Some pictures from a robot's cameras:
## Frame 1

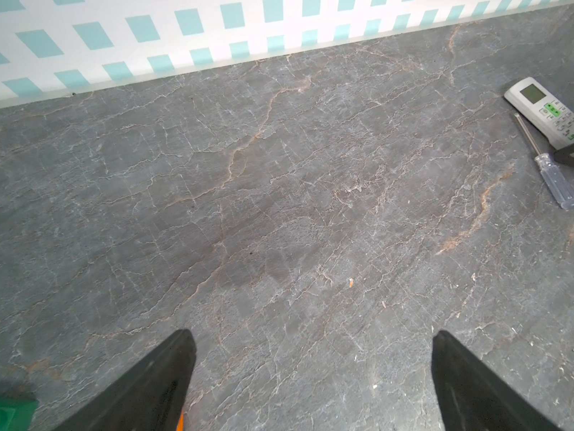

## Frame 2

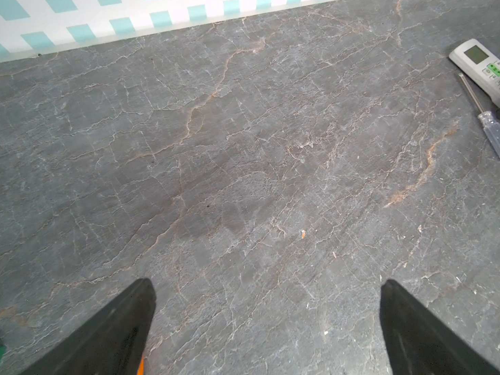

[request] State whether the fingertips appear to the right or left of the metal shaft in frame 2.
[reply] Left.
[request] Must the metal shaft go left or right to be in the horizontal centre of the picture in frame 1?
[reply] Left.
